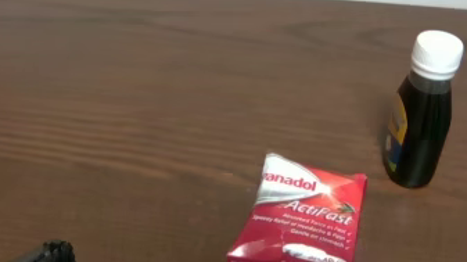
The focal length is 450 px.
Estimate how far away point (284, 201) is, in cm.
26.8
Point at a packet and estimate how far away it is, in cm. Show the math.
Location: (291, 255)
Endpoints: (247, 220), (355, 246)
Apparent size = √((355 − 247)² + (246 − 220)²) = 111 px
Actual size ≈ 6.2 cm
Depth = focal length × actual size ÷ apparent size = 450 × 6.2 ÷ 111 = 25.1 cm
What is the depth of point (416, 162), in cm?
31.7
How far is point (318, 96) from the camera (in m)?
0.42
